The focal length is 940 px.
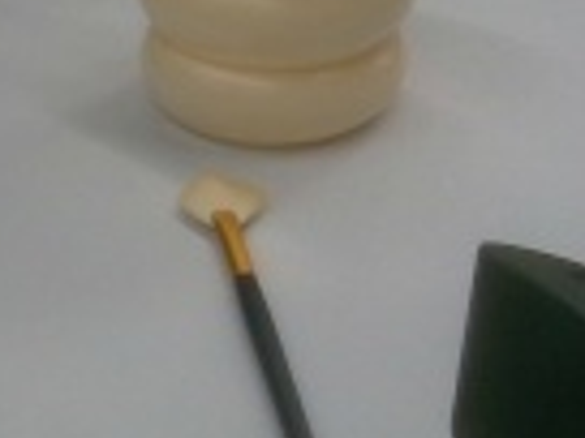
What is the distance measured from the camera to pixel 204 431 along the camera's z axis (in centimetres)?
24.6

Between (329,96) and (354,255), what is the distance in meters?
0.067

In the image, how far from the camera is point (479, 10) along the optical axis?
0.470 metres

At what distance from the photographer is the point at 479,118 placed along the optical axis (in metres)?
0.387

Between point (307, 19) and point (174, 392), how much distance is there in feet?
0.461

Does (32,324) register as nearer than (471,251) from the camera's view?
Yes

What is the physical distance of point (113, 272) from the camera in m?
0.296

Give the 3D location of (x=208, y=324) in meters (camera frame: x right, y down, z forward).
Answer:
(-0.025, 0.031, 0.280)

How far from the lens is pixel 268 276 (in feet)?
0.986

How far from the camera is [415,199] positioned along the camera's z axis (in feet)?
1.114

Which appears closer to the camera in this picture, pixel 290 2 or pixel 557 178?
pixel 290 2

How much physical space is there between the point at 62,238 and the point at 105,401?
7.7 centimetres

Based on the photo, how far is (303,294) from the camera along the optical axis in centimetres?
29.4

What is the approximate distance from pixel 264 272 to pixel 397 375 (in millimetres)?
56

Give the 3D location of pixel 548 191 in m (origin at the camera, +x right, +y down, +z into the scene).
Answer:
(0.084, -0.009, 0.349)

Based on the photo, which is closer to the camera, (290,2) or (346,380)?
(346,380)

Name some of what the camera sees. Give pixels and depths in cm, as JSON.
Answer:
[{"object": "flat brush", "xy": [268, 362], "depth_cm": 26.0}]

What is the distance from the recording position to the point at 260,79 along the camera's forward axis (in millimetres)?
342
